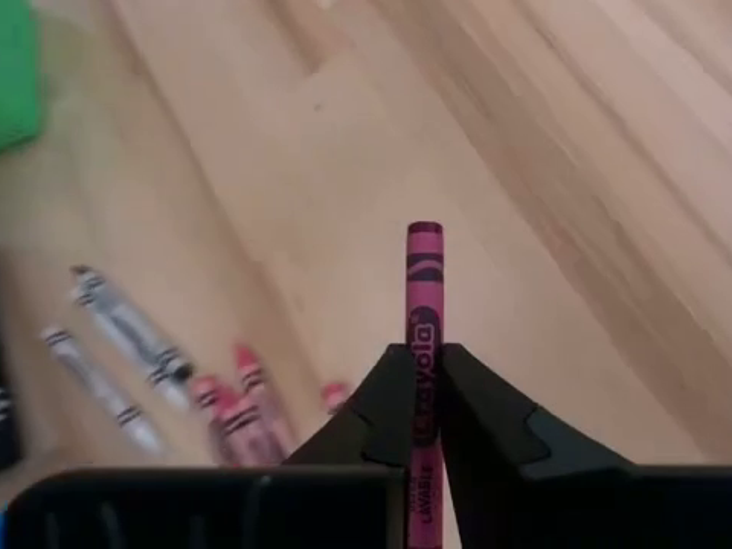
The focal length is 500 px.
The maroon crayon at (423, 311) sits 0.103 m from the camera.
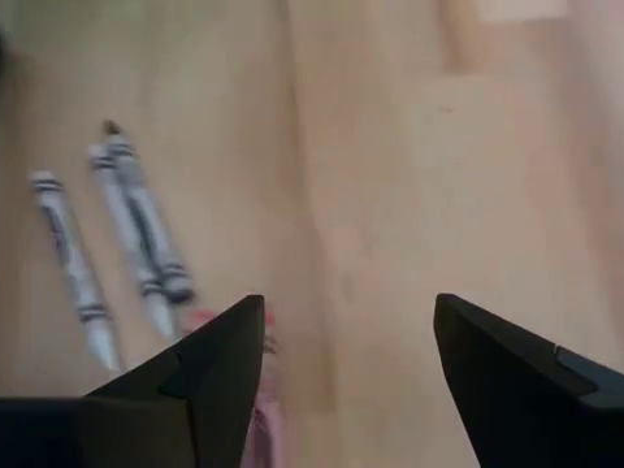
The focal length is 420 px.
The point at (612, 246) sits 0.168 m from the camera.
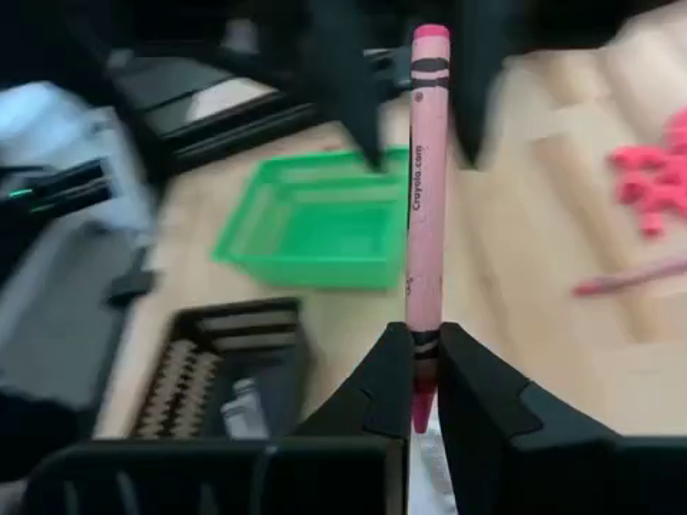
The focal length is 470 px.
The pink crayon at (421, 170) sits 0.101 m from the camera.
